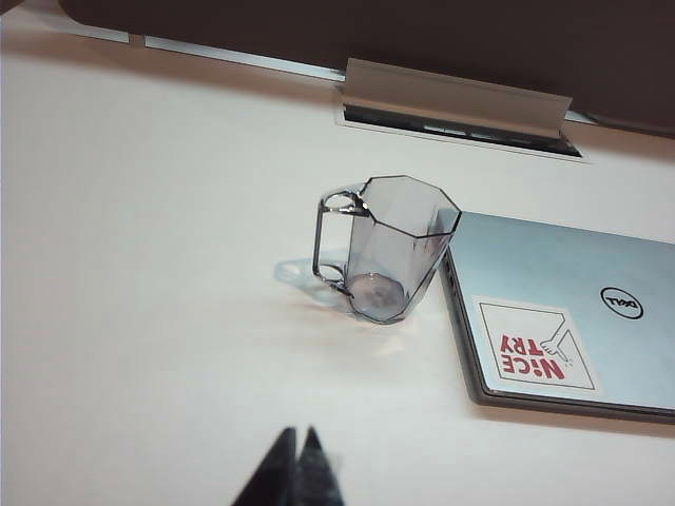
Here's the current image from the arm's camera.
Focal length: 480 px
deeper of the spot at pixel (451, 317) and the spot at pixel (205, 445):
the spot at pixel (451, 317)
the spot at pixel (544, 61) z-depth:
75.6 cm
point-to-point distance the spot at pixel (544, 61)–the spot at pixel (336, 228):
50.0 cm
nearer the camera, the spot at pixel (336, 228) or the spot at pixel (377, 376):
the spot at pixel (377, 376)
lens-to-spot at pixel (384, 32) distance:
71.8 cm
